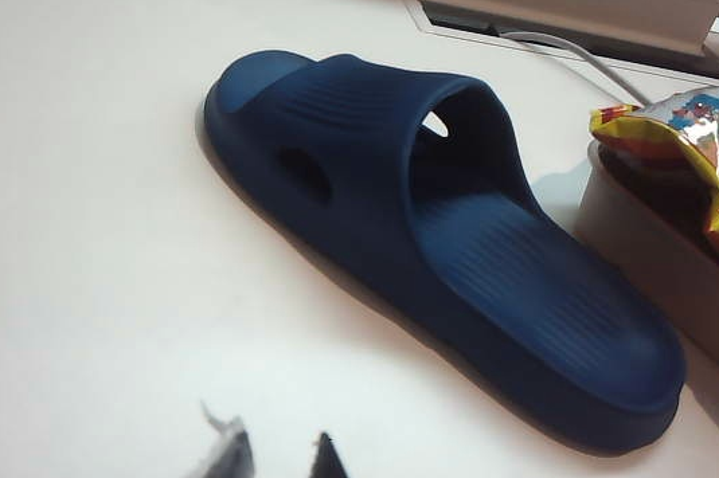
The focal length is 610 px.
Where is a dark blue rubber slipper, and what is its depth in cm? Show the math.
Position in the image: (432, 216)
Endpoints: (255, 54), (680, 385)
Apparent span = √((680 − 255)² + (385 − 54)²) = 539 px
Physical span ≈ 26.6 cm
Depth = focal length × physical span ÷ apparent span = 610 × 26.6 ÷ 539 = 30.1 cm
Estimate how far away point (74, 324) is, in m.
0.227
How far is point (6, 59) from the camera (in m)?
0.337
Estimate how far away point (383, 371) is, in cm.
24.8
